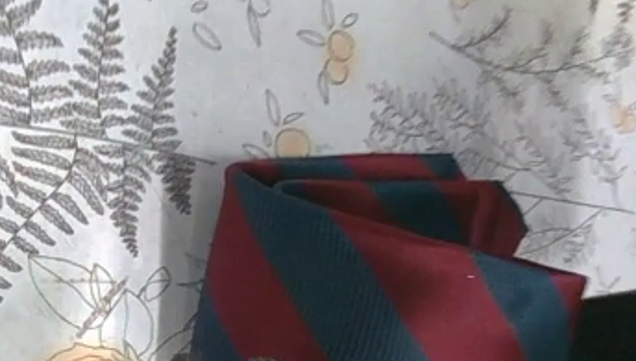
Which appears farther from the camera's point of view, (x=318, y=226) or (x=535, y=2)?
(x=535, y=2)

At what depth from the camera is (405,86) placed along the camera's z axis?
27.0 cm

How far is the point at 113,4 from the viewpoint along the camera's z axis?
8.09 inches

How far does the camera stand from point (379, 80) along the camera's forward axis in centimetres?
26.3

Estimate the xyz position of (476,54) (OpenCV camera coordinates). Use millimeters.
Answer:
(54, -43, 293)

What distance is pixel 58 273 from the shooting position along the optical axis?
192mm

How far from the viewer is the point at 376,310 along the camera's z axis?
0.180 m

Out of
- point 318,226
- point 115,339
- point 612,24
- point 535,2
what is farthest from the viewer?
point 612,24

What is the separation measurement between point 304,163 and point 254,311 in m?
0.053

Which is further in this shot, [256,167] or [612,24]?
[612,24]

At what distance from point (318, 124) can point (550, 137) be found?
0.114 meters

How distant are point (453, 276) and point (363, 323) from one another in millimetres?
23

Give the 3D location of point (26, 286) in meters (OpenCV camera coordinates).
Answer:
(-0.071, 0.026, 0.186)

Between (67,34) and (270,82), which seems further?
(270,82)

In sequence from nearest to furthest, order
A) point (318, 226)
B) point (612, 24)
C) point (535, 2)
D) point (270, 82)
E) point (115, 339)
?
1. point (318, 226)
2. point (115, 339)
3. point (270, 82)
4. point (535, 2)
5. point (612, 24)

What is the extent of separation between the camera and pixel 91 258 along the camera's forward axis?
19.8 centimetres

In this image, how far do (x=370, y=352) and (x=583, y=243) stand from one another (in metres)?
0.178

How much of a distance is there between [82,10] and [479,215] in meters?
0.129

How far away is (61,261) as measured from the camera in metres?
0.193

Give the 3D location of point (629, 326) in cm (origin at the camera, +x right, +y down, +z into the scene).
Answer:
(9.3, 4.4, 24.4)

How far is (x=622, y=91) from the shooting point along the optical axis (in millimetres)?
350

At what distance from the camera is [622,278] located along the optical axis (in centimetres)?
34.7

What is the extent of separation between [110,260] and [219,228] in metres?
0.031
